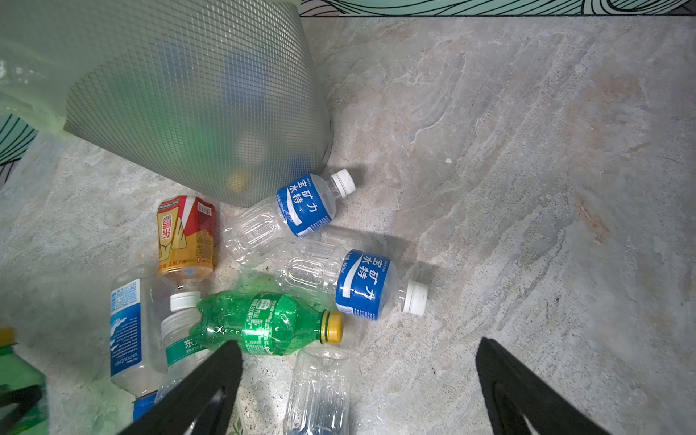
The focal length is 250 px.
The straight-line distance between the gripper tips and the blue-labelled bottle located at [330, 275] is 16 centimetres.
